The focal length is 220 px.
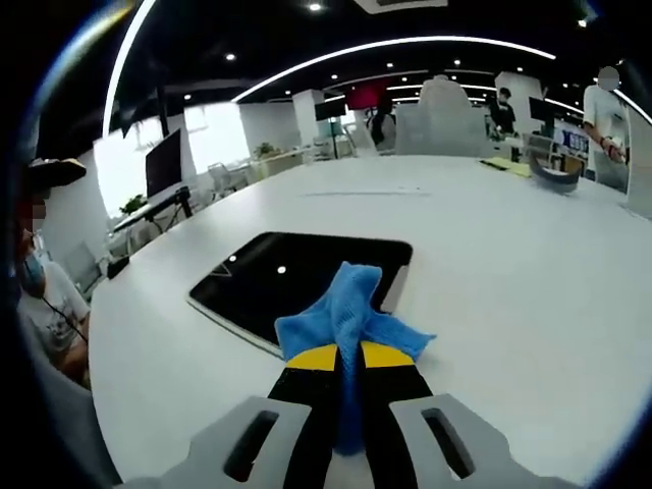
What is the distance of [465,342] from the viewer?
117 millimetres

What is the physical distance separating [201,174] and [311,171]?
14.544 ft

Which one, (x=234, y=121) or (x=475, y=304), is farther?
(x=234, y=121)

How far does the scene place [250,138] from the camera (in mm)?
4729

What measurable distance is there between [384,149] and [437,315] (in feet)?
6.697

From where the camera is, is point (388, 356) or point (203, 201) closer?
point (388, 356)

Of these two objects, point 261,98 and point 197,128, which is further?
point 261,98

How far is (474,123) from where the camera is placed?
0.732 m

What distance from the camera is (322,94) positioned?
16.936 ft

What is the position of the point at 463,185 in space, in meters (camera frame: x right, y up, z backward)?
(0.269, 0.141, -0.399)

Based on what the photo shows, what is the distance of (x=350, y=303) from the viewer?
0.423 ft

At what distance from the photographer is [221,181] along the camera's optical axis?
11.447 ft

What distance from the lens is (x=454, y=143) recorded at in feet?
2.661

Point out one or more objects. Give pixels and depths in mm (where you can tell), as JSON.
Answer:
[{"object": "dark mirror", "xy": [290, 285]}, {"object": "white table", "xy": [531, 285]}, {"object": "blue cloth", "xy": [347, 312], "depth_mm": 125}]

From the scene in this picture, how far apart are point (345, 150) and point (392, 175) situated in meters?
4.380

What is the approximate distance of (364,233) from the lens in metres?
0.277

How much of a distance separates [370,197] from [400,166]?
13.19 inches

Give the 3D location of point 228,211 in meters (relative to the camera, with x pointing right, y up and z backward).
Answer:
(-0.310, 0.109, -0.536)
